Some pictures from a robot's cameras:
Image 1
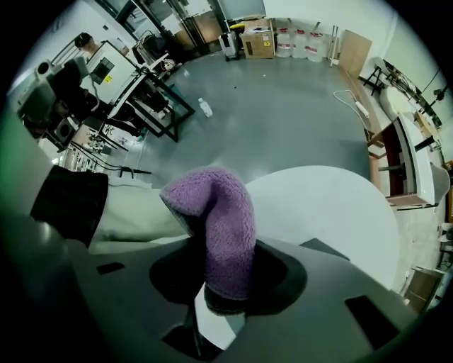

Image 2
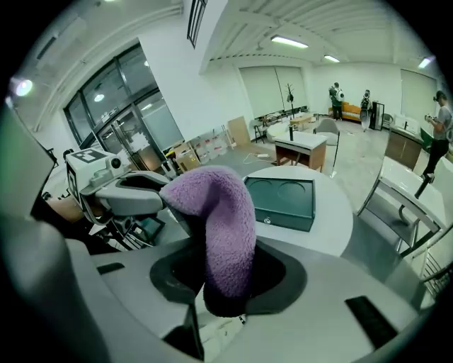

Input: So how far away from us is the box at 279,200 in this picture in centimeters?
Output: Around 29.1 centimeters
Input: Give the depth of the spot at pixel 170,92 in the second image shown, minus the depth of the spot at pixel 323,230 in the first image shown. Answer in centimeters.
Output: 205.6 centimeters
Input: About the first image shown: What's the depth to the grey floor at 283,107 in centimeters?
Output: Around 87.0 centimeters
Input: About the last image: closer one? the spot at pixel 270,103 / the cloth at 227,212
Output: The cloth at 227,212
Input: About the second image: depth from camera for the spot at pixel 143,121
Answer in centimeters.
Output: Around 244.3 centimeters
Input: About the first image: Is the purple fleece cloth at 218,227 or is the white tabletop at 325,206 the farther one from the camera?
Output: The white tabletop
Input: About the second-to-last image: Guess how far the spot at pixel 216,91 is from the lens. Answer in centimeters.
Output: Around 120.6 centimeters
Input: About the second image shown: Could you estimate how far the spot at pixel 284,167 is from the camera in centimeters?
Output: Around 51.2 centimeters
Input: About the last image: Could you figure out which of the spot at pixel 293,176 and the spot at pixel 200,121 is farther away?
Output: The spot at pixel 200,121
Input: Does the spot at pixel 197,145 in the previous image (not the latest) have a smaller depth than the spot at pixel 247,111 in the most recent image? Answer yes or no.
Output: Yes
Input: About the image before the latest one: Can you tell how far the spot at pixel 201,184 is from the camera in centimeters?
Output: Around 7.2 centimeters
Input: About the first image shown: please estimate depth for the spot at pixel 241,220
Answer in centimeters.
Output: Around 7.0 centimeters
